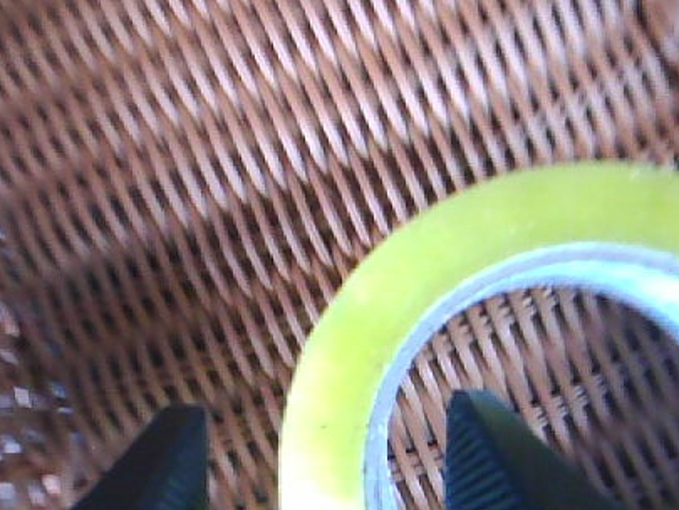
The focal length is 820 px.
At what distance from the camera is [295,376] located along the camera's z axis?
14.9 centimetres

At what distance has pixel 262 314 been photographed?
20.5cm

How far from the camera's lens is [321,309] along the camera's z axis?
20.1 cm

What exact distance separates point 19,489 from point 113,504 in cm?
12.2

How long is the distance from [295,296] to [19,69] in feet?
0.295

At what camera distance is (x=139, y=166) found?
0.204m

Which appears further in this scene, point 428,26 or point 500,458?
point 428,26

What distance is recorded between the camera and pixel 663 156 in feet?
0.632

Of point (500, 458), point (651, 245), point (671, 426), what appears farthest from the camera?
point (671, 426)

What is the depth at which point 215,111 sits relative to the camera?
0.204 m

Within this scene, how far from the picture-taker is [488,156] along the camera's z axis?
0.648ft

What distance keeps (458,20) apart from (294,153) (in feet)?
0.168

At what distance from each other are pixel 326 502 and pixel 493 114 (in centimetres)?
10.1

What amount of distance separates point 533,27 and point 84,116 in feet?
0.369

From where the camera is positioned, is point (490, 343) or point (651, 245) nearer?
point (651, 245)

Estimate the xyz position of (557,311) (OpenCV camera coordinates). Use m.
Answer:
(0.052, 0.013, 0.196)

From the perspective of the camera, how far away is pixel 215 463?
201 millimetres

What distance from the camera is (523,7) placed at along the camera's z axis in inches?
7.78

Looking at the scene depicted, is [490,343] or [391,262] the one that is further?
[490,343]

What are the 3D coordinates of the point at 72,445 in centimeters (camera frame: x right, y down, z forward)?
(-6.5, 4.6, 20.3)

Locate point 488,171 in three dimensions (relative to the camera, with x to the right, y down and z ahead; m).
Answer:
(0.036, -0.020, 0.198)

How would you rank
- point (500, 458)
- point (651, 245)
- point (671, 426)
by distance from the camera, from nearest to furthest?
point (500, 458), point (651, 245), point (671, 426)

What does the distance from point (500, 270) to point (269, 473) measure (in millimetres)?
86
